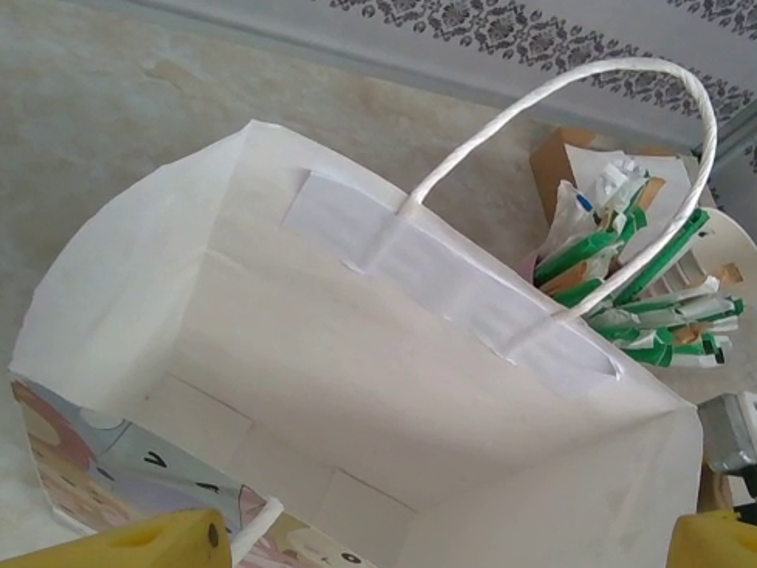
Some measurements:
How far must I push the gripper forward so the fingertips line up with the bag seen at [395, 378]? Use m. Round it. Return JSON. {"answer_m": 0.21}
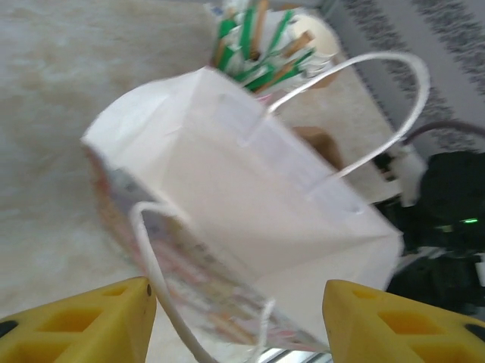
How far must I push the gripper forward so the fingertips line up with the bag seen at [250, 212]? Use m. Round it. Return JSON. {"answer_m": 0.22}
